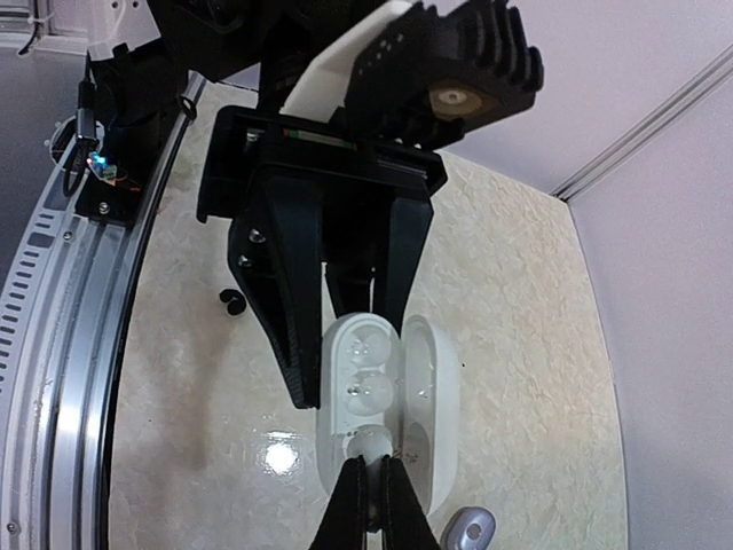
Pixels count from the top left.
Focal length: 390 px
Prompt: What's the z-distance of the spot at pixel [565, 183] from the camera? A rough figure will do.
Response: 76 cm

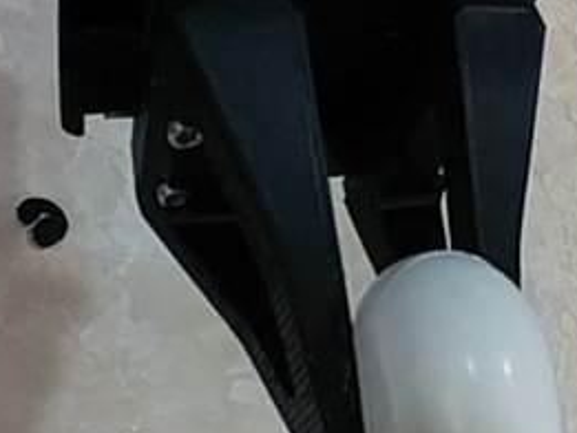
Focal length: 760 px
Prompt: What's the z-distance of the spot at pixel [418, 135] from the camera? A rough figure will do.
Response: 15 cm

